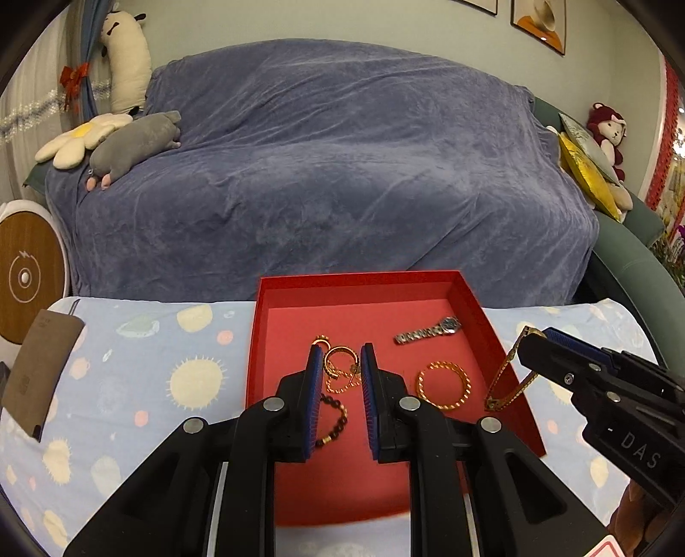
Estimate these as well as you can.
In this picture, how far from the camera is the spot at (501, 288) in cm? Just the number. 77.9
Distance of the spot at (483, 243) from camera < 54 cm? no
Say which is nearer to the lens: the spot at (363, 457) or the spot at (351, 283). spot at (363, 457)
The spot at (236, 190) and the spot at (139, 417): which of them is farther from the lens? spot at (236, 190)
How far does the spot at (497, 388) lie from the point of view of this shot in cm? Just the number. 22.9
